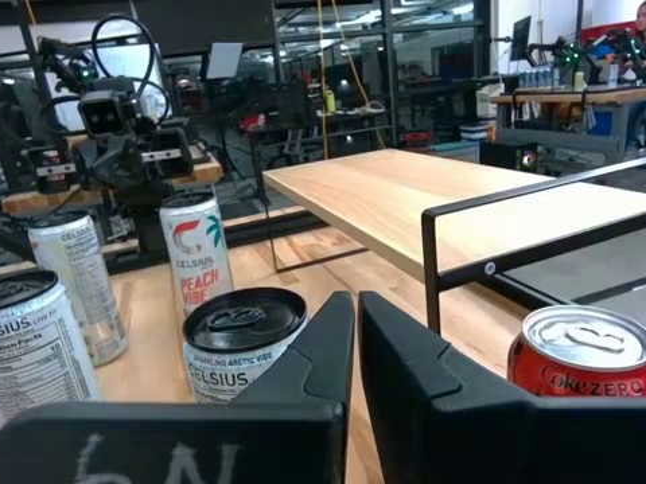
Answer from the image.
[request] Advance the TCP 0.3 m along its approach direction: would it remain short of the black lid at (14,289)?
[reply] No
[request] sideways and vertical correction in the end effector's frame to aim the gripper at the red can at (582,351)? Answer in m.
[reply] Right 0.108 m; down 0.062 m
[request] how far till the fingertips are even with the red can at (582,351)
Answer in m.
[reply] 0.072 m
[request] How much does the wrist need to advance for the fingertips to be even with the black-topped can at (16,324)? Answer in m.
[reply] 0.110 m
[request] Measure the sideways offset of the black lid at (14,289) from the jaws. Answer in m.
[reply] Left 0.189 m
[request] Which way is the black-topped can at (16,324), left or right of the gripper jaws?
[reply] Left
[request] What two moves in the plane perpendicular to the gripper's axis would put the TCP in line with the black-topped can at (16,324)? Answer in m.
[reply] Left 0.177 m; down 0.072 m
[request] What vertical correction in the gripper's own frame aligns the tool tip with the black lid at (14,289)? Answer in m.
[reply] Down 0.061 m
